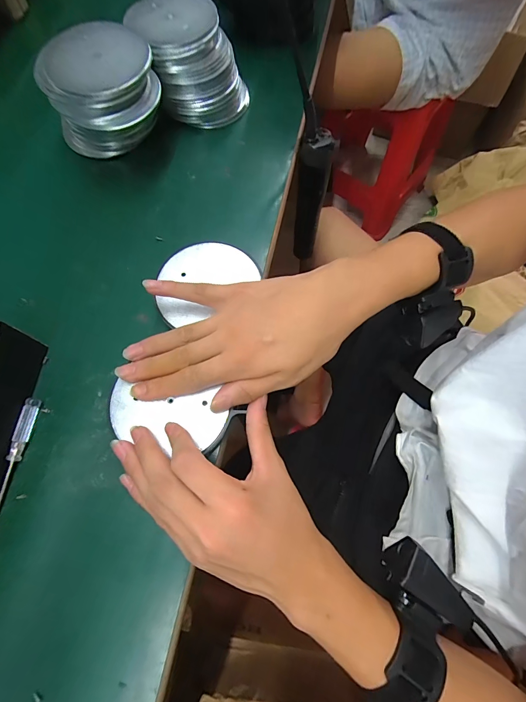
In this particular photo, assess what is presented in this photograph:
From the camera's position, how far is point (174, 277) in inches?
12.21

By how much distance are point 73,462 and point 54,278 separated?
17.1cm

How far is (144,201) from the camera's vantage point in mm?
349

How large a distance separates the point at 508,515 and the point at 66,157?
0.55 meters

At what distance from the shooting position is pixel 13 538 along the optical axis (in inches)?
9.65

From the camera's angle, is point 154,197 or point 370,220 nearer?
point 154,197

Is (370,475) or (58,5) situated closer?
(370,475)

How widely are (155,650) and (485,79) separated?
1400 mm

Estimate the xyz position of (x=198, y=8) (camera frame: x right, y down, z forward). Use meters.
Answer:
(-0.064, -0.339, 0.334)

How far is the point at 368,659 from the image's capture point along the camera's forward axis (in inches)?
8.60

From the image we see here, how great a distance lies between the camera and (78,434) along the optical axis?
0.888 feet

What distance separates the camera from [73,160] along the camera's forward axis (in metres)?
0.36

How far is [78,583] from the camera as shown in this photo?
0.24 m

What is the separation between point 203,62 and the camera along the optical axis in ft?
1.10

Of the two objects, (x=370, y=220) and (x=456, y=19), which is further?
(x=370, y=220)

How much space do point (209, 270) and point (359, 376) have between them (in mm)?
254

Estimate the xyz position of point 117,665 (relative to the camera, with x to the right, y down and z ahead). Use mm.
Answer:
(-97, 210, 224)

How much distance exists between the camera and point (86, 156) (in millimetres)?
363

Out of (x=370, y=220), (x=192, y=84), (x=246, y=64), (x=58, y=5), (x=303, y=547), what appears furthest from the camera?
(x=370, y=220)

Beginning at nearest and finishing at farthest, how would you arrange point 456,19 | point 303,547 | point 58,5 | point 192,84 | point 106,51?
point 303,547, point 106,51, point 192,84, point 58,5, point 456,19

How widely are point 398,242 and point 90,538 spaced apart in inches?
13.05

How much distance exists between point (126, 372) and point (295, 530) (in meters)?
0.17

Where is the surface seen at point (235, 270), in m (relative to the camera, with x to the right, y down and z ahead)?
(-0.025, -0.074, 0.309)
